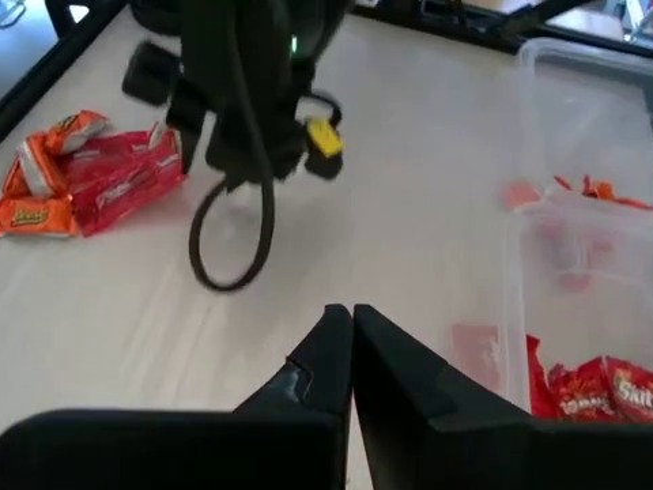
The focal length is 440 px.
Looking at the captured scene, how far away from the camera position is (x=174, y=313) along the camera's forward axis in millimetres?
366

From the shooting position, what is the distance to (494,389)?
376 mm

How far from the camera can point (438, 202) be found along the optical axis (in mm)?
476

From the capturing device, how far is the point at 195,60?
0.780ft

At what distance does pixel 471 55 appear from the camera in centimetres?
62.7

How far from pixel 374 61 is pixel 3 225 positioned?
0.471m

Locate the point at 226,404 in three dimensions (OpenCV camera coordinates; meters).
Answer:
(-0.078, 0.124, 0.335)

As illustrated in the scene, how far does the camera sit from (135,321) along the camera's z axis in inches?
14.06

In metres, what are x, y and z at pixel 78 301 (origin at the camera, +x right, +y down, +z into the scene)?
(-0.210, 0.048, 0.357)

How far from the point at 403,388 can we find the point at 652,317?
482 mm

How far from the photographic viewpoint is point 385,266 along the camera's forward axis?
0.424 metres

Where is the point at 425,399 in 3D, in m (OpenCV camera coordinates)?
(0.014, 0.021, 0.062)

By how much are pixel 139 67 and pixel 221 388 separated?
0.815 ft

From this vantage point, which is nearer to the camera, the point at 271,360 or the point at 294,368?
the point at 294,368

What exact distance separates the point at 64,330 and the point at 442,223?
36.4 cm

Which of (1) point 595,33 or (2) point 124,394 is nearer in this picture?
(2) point 124,394

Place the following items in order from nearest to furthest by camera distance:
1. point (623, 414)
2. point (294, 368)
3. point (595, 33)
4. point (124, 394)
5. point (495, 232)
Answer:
point (294, 368)
point (124, 394)
point (623, 414)
point (495, 232)
point (595, 33)

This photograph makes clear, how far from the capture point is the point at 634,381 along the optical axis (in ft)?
1.240

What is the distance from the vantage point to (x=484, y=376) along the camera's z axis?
381 millimetres

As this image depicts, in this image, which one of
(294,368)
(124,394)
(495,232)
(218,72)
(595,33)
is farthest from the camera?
(595,33)

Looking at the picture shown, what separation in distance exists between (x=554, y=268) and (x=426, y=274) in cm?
13.4

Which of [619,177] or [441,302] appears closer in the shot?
[441,302]

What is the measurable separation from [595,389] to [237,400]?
0.289 m
